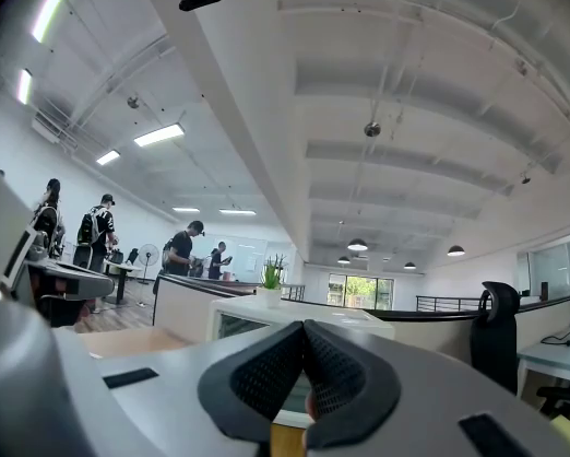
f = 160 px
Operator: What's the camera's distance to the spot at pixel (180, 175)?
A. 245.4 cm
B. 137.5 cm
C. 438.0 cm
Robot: C
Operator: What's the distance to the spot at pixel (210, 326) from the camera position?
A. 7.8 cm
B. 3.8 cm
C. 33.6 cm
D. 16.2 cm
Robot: C
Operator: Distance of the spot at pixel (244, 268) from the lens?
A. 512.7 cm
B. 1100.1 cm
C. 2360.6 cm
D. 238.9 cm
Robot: A
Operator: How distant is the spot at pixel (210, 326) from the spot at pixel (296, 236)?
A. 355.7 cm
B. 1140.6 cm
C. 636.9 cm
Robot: A
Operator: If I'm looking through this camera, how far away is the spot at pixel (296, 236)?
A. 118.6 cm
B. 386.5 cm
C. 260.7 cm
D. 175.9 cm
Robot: B
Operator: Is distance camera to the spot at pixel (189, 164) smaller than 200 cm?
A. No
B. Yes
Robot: A
